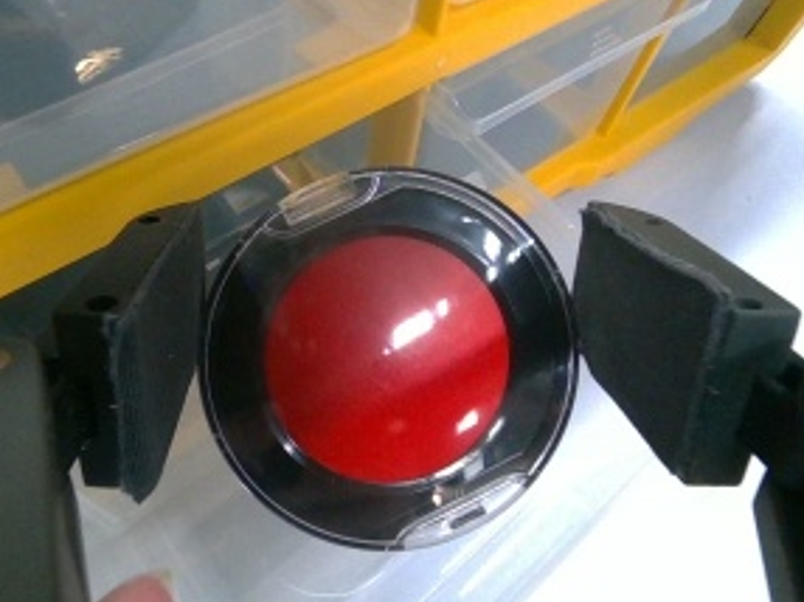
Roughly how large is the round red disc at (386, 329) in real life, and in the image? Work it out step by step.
Real size ≈ 3.6 cm
Edge pixels: (386, 234), (386, 482)
Size in the image = 482 − 234 = 248 px
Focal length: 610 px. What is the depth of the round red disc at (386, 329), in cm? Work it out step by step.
Distance = focal length × real size ÷ size in the image = 610 × 3.6 ÷ 248 = 8.9 cm
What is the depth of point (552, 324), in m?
0.091
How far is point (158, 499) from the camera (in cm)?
19.6
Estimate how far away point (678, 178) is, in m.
0.286
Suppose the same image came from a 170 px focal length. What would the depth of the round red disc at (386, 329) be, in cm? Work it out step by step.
Distance = focal length × real size ÷ size in the image = 170 × 3.6 ÷ 248 = 2.5 cm
